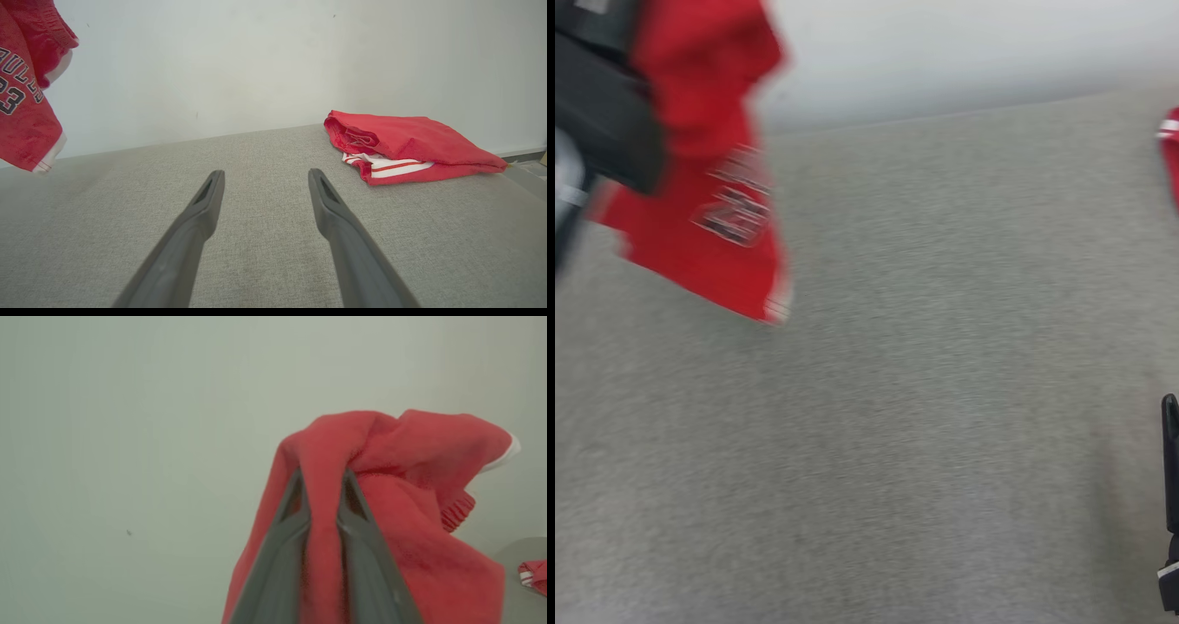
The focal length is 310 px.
Measured in 3D, the distance from the spot at (x=153, y=357) to the spot at (x=119, y=487) is 6.2 in.
The distance between the lens and the spot at (x=320, y=385) is 19.0 in.
The distance from the camera to the spot at (x=205, y=534) is 17.3 in.
A string stretched from the spot at (x=205, y=534) to the spot at (x=31, y=611) would measure 8.0 in.
Of the pair the spot at (x=24, y=484) and the spot at (x=433, y=358), the one farther out is the spot at (x=433, y=358).
Along the camera's viewing axis, the spot at (x=31, y=611) is 14.2 in out.
Measured from the camera, the spot at (x=153, y=357) is 14.8 in away.
